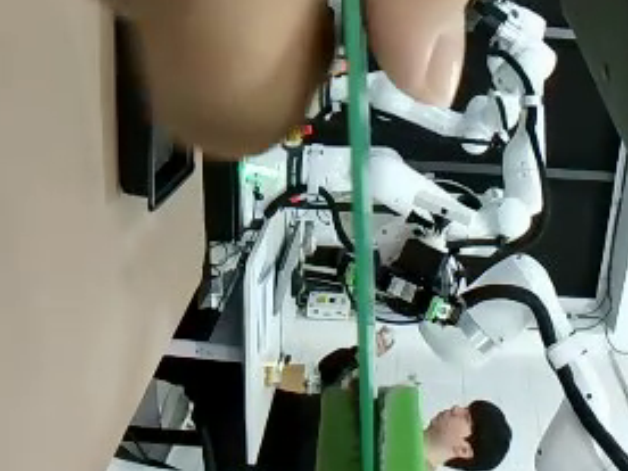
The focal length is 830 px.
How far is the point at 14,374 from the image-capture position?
46.6cm

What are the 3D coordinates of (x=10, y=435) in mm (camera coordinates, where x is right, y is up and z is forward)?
(-181, -119, 459)

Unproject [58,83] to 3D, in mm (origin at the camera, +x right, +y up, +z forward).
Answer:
(-165, 96, 505)

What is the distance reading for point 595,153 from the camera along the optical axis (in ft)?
15.677

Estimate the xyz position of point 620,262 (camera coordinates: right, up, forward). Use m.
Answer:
(1.858, -0.174, 4.785)

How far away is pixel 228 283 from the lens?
6.614 feet

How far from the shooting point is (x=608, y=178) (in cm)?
482.1

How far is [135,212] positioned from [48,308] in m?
0.191

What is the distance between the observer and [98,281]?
609 mm

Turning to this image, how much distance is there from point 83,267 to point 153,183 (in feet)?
0.411

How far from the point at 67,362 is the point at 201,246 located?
0.416 metres

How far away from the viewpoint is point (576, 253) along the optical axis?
198.92 inches

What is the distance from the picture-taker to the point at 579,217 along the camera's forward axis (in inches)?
195.16

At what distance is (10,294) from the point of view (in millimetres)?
459

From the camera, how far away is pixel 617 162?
478.0cm
